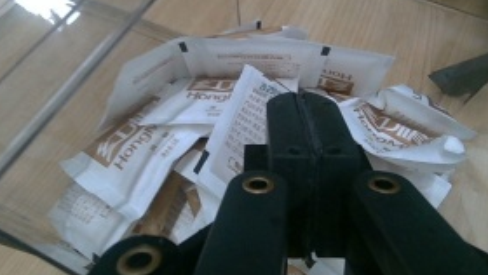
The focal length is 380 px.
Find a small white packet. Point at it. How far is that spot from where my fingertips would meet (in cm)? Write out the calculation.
Where the fingertips would meet: at (292, 127), depth: about 11.4 cm
Small white packet: at (91, 227), depth: about 15.5 cm
Ahead = object depth - fingertip depth = 15.5 - 11.4 = 4.1 cm
Right of the fingertips: about -7.9 cm
Down from the fingertips: about 4.4 cm
Straight-line distance = sqrt(ahead^2 + right^2 + down^2) = sqrt(4.1^2 + (-7.9)^2 + 4.4^2) = 9.9 cm
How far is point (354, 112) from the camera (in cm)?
16.4
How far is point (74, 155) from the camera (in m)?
0.170
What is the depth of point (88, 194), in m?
0.166
